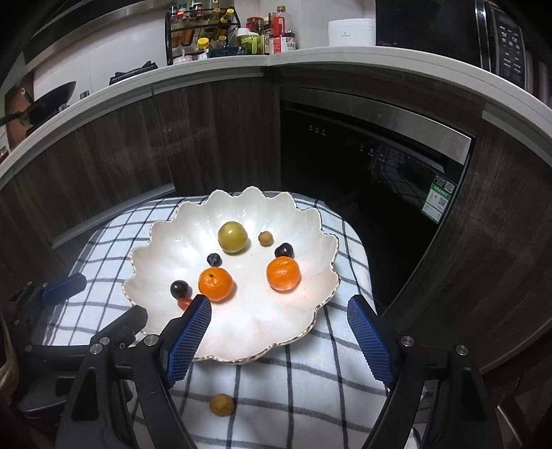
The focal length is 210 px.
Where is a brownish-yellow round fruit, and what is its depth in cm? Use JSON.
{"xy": [221, 404], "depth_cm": 16.3}
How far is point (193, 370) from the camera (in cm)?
20.8
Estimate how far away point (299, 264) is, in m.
0.309
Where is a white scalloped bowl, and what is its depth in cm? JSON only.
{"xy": [259, 318], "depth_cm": 25.4}
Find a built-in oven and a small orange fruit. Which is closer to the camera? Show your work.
Built-in oven: at (388, 167), depth ≈ 38.7 cm
Small orange fruit: at (282, 271), depth ≈ 26.8 cm
Depths: 26.8 < 38.7
Closer: small orange fruit
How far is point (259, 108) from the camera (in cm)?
64.5
